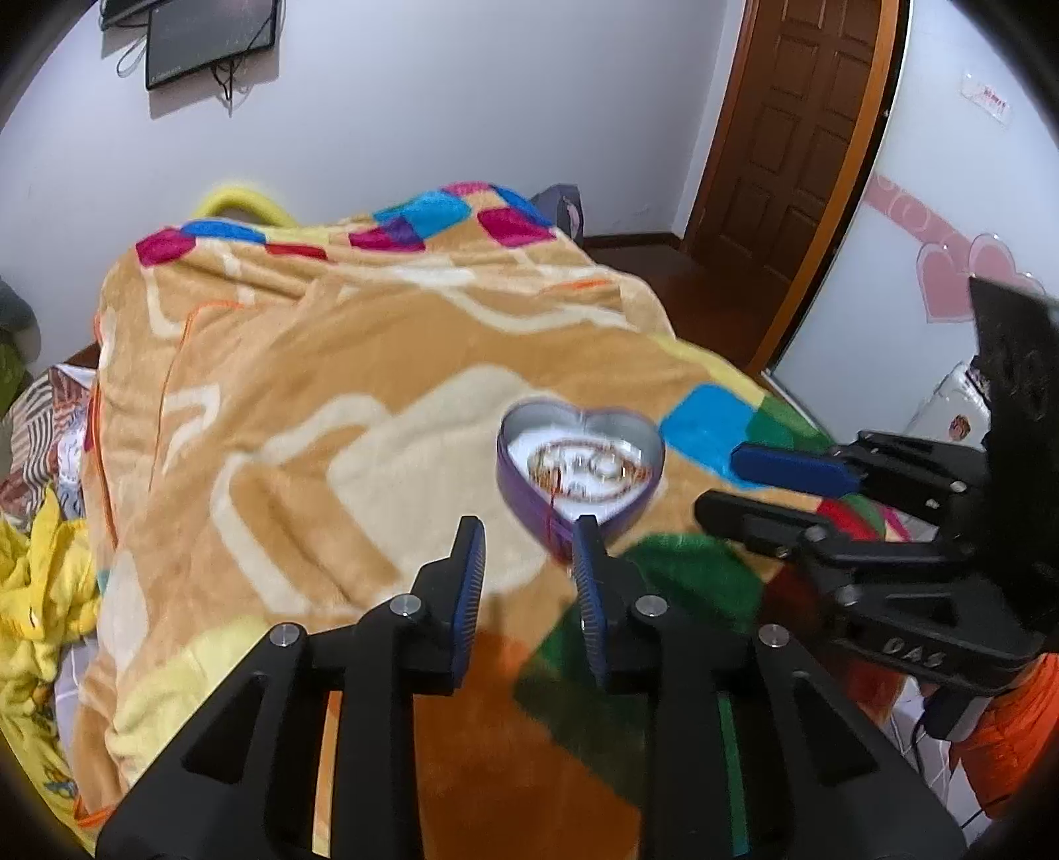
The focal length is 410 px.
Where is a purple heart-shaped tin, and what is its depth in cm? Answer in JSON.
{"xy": [527, 422], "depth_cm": 25.8}
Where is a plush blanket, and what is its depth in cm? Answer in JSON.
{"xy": [299, 401], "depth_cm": 25.6}
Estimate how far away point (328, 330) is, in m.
0.285
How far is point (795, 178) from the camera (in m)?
1.249
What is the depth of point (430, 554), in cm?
21.0
